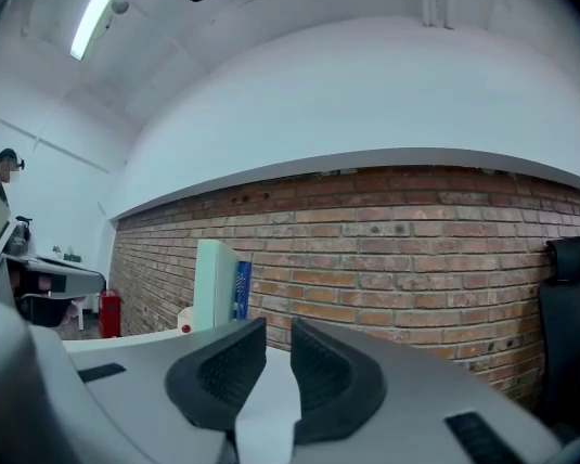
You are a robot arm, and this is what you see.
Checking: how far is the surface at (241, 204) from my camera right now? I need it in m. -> 0.774
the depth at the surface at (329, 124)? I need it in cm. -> 54.1
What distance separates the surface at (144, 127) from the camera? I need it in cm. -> 188.3
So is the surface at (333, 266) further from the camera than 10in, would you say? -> yep
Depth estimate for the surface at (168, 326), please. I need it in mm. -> 776
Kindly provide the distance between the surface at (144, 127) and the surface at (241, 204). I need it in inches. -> 113.8
